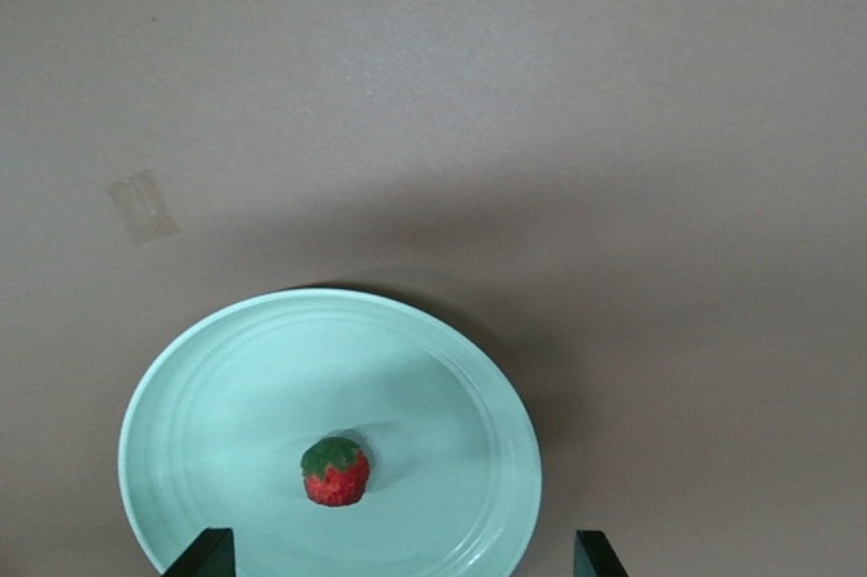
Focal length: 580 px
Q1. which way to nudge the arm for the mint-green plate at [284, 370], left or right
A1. left

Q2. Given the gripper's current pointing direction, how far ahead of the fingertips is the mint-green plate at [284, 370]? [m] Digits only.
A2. 0.115

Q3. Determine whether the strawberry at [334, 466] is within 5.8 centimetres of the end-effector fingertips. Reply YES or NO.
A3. NO

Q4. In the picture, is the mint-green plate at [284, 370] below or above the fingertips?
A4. above

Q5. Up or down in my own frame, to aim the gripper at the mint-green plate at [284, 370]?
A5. up

